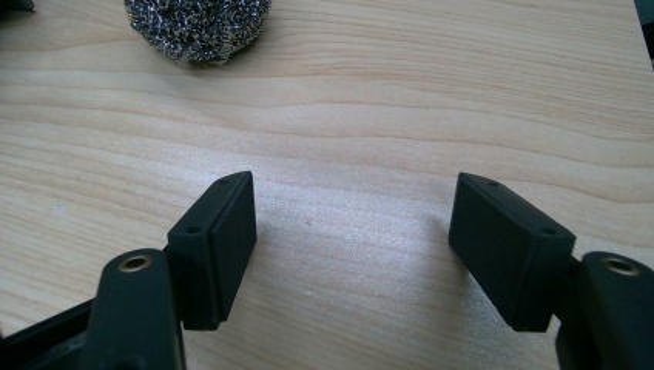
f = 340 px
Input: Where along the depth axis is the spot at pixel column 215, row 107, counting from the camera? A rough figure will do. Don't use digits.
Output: five inches
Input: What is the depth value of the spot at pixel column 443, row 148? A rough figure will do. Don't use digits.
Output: five inches
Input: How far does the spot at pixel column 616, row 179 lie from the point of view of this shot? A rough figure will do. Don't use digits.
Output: five inches
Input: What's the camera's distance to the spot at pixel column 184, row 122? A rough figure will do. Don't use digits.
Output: five inches
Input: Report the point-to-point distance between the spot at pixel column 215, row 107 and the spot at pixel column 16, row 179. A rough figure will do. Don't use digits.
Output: three inches
